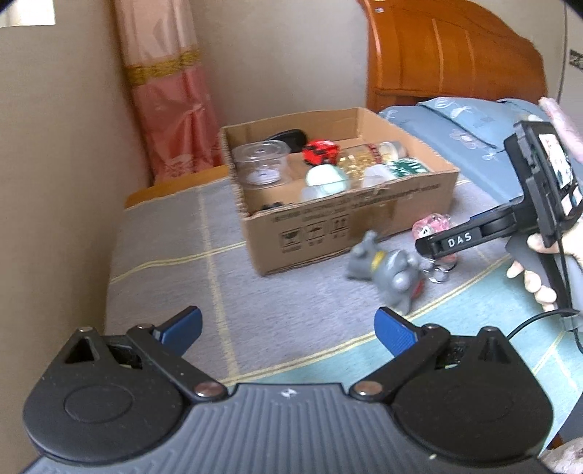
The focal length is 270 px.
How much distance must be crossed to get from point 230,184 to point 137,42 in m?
0.534

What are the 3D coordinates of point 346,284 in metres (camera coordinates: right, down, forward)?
(0.056, 0.037, 0.256)

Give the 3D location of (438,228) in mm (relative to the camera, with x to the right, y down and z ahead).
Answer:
(164, -18, 264)

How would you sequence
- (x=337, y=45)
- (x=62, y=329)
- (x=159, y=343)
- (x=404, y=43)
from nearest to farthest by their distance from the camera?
(x=159, y=343) < (x=62, y=329) < (x=404, y=43) < (x=337, y=45)

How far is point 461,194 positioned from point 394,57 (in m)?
0.849

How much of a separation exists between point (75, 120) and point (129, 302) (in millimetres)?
341

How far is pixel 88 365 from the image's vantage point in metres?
0.057

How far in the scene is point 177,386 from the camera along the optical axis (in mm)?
61

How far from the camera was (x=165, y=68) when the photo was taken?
21.62 inches

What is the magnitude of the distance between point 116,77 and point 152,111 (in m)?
0.162

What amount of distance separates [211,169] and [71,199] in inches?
9.33

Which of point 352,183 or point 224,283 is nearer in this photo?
point 224,283

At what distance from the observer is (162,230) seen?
32.4 cm

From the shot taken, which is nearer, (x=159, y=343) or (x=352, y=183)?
(x=159, y=343)

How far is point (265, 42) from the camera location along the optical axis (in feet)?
2.780

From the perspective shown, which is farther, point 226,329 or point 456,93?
point 456,93

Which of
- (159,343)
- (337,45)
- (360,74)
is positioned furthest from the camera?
(360,74)

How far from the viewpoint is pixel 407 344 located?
102mm

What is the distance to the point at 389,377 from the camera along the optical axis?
0.064 metres

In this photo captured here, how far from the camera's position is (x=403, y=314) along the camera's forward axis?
0.225 m

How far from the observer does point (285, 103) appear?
3.467ft

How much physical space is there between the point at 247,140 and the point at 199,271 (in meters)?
0.236

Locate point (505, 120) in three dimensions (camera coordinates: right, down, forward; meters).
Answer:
(0.898, -0.515, 0.766)
